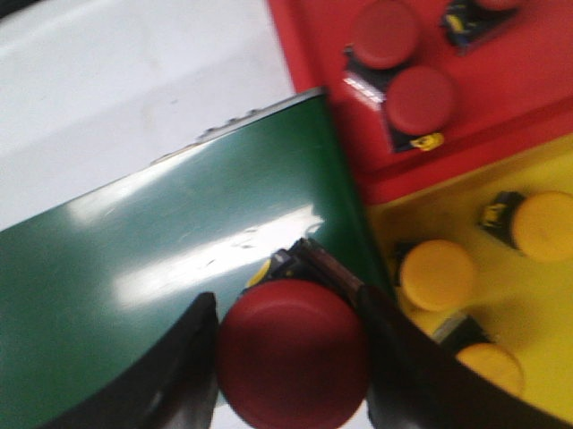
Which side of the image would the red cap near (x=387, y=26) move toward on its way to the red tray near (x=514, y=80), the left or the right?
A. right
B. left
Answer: A.
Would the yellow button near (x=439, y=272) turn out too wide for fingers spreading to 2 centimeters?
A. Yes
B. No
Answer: A.
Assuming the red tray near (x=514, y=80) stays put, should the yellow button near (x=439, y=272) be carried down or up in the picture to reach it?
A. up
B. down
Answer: A.
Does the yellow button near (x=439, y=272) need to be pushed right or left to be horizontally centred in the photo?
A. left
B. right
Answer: A.
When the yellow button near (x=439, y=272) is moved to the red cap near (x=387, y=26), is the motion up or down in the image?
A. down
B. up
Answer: B.
